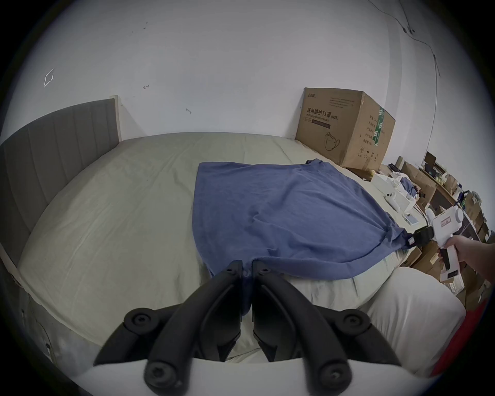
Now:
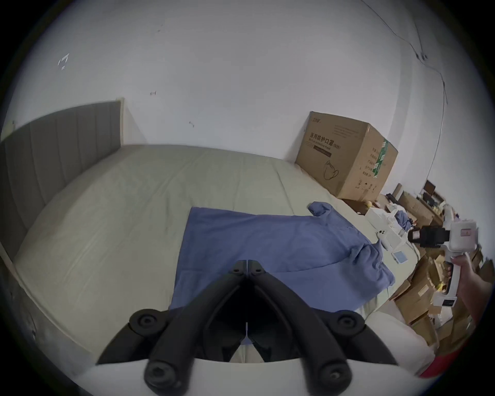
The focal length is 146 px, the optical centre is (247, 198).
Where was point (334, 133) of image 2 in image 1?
[331, 105]
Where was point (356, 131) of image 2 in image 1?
[352, 100]
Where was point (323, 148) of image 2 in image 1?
[322, 120]
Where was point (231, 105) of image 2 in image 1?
[225, 88]
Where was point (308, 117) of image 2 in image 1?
[303, 93]
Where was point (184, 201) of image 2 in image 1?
[191, 173]
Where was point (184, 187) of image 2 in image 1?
[190, 162]
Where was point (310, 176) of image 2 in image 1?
[312, 149]
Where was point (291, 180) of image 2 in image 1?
[294, 152]
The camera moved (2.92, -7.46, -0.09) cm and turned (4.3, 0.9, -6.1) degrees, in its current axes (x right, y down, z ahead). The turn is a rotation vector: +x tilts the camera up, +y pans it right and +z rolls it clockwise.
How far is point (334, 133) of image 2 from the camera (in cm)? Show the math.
In image 1: (331, 105)
Lens distortion: too large to triangulate
Estimated depth ≈ 81.6 cm
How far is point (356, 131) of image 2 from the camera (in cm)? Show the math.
In image 1: (352, 100)
Lens distortion: too large to triangulate
Estimated depth ≈ 64.0 cm
